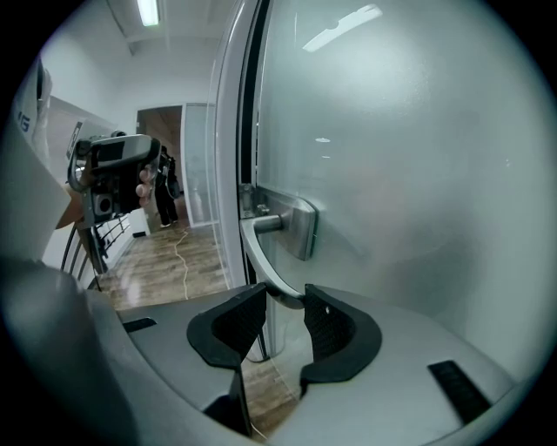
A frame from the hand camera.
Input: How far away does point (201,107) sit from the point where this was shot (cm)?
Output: Along the camera's viewing axis, point (201,107) is 162.5 centimetres out.
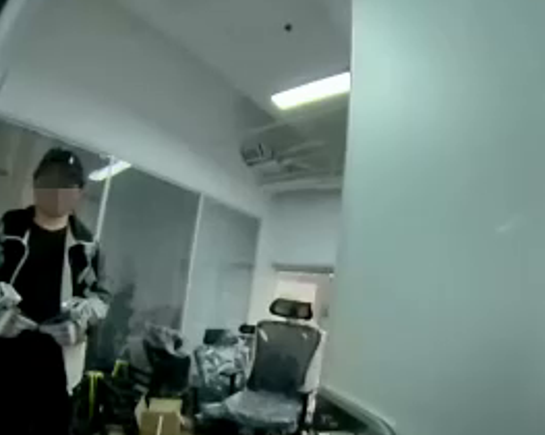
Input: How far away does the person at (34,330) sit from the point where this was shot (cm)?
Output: Along the camera's viewing axis, the person at (34,330) is 88.0 centimetres out.
